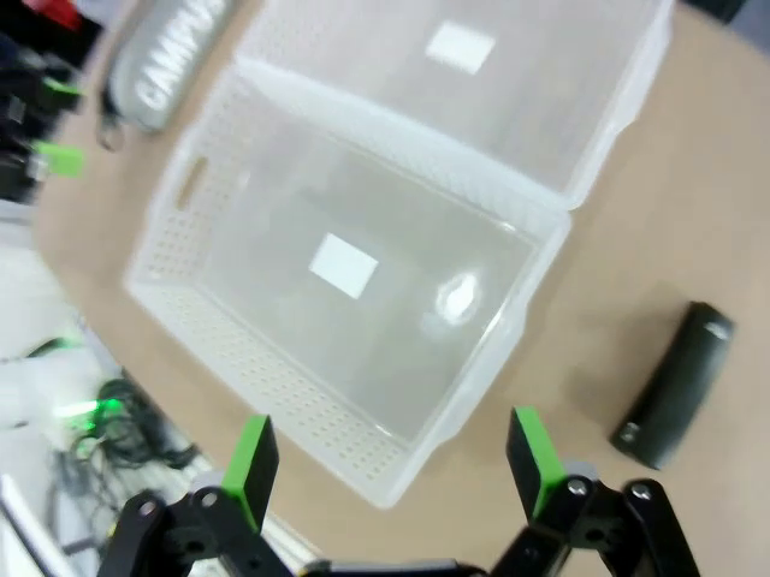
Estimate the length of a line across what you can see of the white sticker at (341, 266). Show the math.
True size: about 3.5 cm
Opposite edges: (332, 284), (353, 247)
Size in the image = sqrt((353 - 332)^2 + (284 - 247)^2) = 43 px
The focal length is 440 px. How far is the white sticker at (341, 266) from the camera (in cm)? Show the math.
Depth = focal length * true size / size in the image = 440 * 3.5 / 43 = 35.8 cm
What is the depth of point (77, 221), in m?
0.485
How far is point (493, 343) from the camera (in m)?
0.242
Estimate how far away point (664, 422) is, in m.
0.221
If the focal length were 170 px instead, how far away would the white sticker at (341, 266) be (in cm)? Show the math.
Depth = focal length * true size / size in the image = 170 * 3.5 / 43 = 13.8 cm
